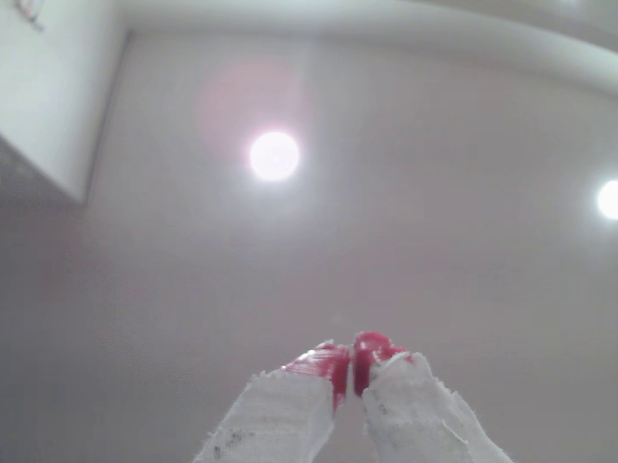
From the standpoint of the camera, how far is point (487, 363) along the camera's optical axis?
45.28 inches

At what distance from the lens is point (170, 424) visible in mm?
1108

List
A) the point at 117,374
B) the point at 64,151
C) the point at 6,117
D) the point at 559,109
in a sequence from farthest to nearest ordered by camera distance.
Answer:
the point at 559,109, the point at 117,374, the point at 64,151, the point at 6,117

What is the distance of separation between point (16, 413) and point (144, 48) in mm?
1031

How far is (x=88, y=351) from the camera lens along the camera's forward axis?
1.13 metres

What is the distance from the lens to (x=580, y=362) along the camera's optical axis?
3.783 ft

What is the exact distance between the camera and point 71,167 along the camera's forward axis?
103.1 cm

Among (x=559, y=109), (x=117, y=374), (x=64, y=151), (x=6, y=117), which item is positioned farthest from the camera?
(x=559, y=109)

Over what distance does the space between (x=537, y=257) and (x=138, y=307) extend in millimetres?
963

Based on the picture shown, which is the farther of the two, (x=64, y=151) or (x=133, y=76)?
(x=133, y=76)

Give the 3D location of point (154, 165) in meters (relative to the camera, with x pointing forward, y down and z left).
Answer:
(1.221, -0.160, 0.369)

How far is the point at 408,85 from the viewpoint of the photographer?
1.28m

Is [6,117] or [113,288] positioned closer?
[6,117]

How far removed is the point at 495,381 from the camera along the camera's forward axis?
1142 mm

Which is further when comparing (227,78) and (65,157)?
(227,78)

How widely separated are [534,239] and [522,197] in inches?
4.34

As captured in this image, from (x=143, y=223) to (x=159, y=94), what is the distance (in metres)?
0.34

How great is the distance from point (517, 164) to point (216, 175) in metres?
0.75

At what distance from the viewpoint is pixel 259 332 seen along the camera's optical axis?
45.41 inches

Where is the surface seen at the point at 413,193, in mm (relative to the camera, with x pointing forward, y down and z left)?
(1224, -89, -244)

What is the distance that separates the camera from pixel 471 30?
3.880ft

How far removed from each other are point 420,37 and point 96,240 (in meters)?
0.95

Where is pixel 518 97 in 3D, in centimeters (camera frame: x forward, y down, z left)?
(129.1, -36.8, -56.6)
